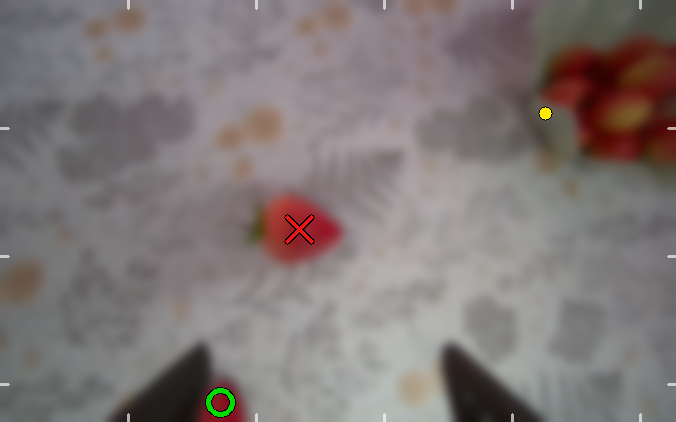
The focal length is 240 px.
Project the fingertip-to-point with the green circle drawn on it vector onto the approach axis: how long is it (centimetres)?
It's 5.3 cm.

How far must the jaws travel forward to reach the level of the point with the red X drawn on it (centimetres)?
Around 11.3 cm forward.

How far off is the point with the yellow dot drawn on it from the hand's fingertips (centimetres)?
My estimate: 30.0 cm.

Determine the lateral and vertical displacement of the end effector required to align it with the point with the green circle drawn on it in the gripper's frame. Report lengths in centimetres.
Just 8.9 cm left and 12.8 cm down.

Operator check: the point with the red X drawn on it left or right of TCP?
Going by the photo, left.

